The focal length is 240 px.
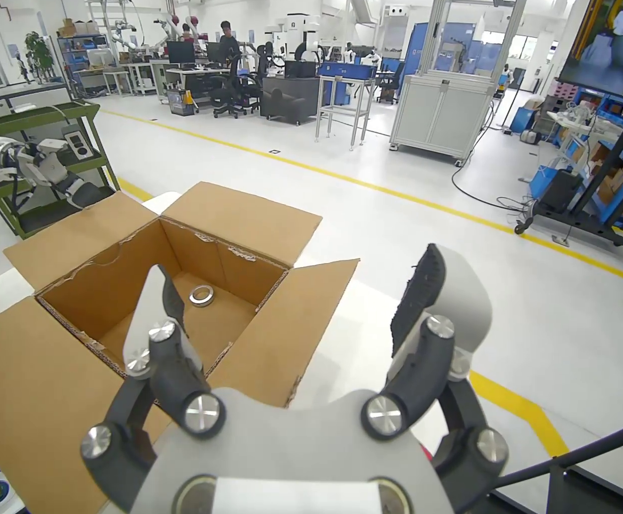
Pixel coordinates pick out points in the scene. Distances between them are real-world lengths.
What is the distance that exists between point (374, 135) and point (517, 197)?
2.023 metres

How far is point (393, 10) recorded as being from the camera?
4.300m

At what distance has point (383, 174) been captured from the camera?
2.522m

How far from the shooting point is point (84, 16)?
3563 mm

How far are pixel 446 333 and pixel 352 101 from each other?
4298mm

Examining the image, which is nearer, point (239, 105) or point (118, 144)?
point (118, 144)

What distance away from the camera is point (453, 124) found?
259.3 centimetres

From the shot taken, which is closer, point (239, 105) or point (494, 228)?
point (494, 228)

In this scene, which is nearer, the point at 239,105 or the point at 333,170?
the point at 333,170

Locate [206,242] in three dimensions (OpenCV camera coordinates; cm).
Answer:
(-19.6, -2.7, 43.0)

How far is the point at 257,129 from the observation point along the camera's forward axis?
11.005 ft

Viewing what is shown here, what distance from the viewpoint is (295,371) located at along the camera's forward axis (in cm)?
22.7

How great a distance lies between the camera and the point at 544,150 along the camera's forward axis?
3.630 m

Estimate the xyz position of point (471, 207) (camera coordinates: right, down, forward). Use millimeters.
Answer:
(1428, -444, 2145)

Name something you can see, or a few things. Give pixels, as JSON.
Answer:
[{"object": "metal ring", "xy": [201, 294]}]

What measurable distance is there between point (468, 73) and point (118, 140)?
4.367 meters

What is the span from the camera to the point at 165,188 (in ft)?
6.466

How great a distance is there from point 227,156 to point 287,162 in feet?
2.241
